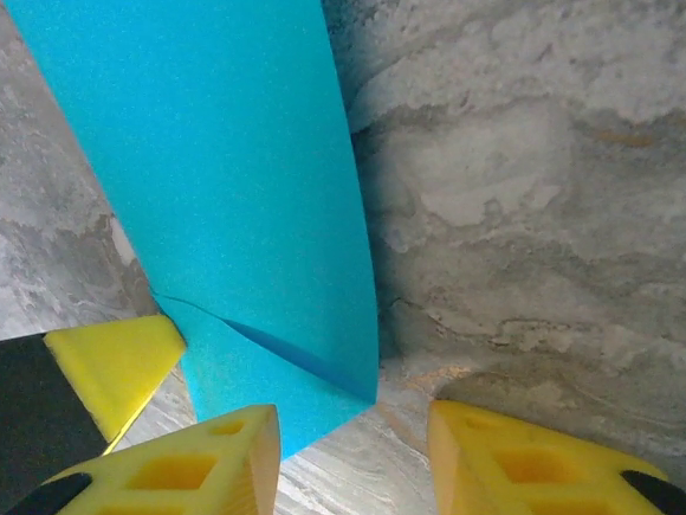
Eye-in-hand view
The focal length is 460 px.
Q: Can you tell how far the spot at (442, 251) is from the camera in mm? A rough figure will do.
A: 76
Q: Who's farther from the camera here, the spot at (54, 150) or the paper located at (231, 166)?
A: spot at (54, 150)
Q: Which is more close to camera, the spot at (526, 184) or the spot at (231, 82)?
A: spot at (526, 184)
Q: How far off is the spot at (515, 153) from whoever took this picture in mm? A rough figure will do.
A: 62
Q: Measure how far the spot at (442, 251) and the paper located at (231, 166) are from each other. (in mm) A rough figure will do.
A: 50
